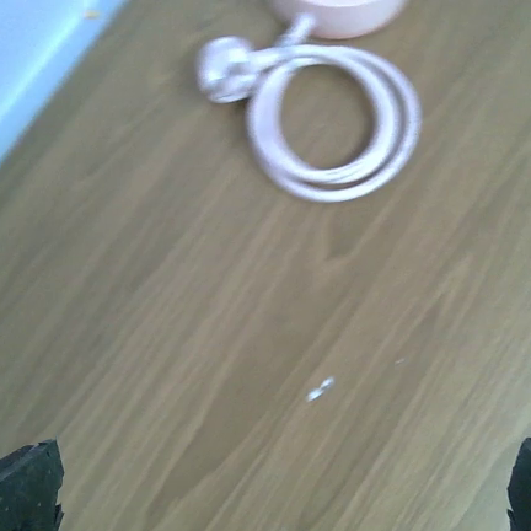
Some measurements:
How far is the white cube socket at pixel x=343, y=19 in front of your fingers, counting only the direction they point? 11.4 in
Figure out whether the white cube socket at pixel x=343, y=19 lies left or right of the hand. Right
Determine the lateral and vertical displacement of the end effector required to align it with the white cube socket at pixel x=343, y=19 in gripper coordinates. Right: 1.6 in and up: 4.1 in
